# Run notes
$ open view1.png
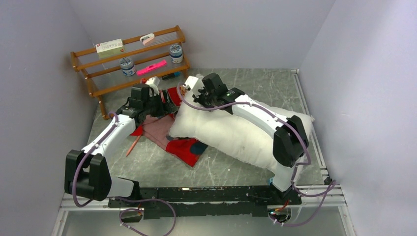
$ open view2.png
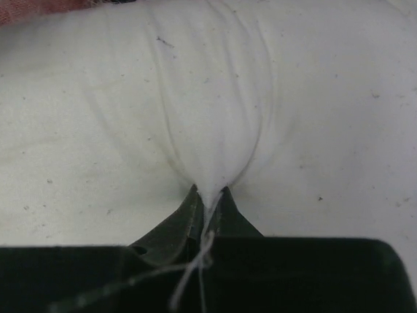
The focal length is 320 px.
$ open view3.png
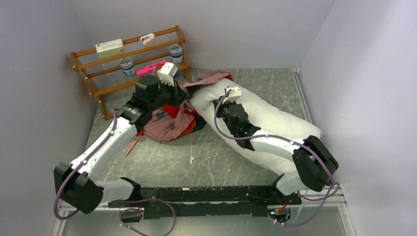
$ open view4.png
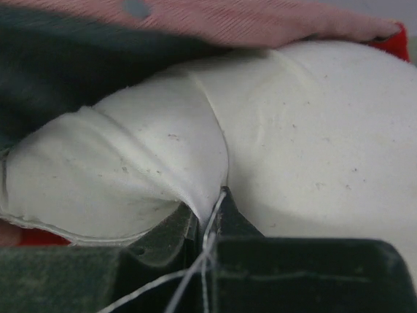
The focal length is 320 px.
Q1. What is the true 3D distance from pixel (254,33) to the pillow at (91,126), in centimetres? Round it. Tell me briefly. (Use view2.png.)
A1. Somewhere around 8cm.

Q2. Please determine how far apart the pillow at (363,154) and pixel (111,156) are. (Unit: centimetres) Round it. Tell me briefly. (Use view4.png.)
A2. ~11cm

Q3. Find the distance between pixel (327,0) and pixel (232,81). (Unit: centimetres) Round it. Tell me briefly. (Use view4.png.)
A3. Straight line: 38cm.

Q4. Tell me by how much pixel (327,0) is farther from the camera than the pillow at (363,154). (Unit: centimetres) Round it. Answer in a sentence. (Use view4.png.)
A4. Pixel (327,0) is farther by 30cm.

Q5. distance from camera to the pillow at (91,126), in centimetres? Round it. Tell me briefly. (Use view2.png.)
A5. About 13cm.

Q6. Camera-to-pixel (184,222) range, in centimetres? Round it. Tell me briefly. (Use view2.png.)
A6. About 10cm.

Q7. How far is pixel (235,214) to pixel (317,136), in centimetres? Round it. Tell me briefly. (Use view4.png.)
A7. About 7cm, straight-line.

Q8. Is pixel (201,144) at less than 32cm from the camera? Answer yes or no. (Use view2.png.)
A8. yes

